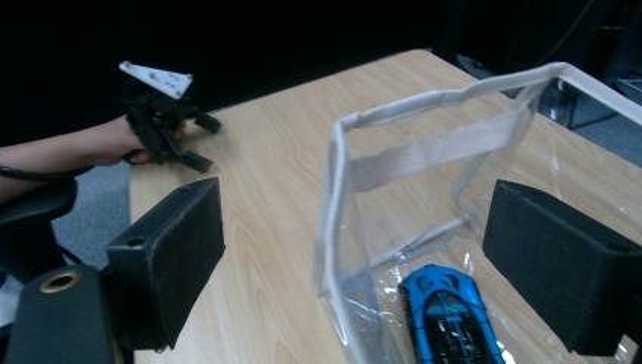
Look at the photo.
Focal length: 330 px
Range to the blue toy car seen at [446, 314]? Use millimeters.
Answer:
279 mm
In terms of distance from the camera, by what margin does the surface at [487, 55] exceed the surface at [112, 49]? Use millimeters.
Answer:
763 mm
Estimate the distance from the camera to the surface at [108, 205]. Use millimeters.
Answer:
1351 mm
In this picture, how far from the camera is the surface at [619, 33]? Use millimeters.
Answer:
1296 mm
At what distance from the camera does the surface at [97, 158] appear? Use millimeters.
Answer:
466 mm
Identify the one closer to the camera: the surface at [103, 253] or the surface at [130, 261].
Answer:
The surface at [130, 261]
